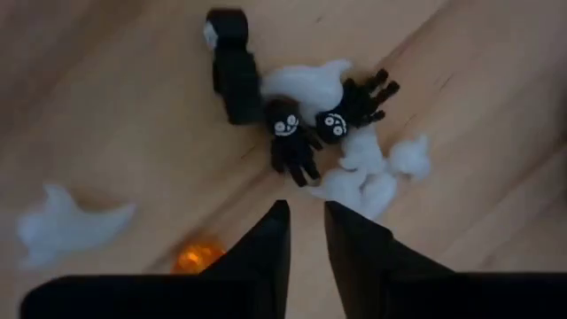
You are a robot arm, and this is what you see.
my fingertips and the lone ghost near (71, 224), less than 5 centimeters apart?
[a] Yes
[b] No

[b]

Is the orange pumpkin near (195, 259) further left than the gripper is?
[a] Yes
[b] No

[a]

